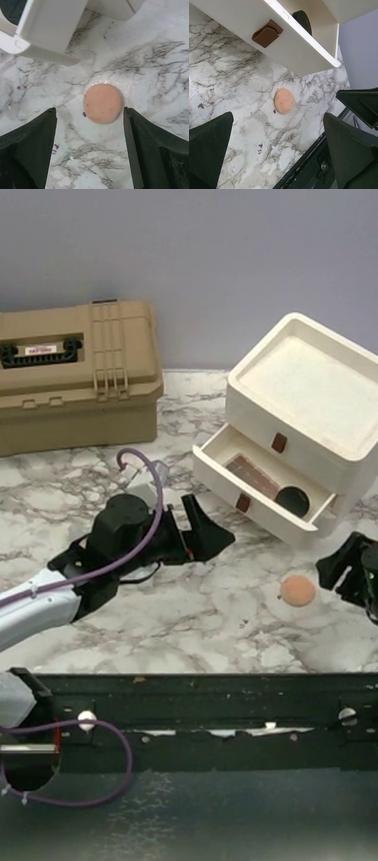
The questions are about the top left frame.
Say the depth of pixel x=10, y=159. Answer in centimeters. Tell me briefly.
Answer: It's roughly 7.2 cm from the lens.
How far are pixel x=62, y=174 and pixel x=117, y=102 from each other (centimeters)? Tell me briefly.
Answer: Best guess: 15.8 cm.
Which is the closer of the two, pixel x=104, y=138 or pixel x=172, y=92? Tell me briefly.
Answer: That would be pixel x=172, y=92.
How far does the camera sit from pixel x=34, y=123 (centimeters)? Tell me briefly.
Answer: I'd say 11.1 cm.
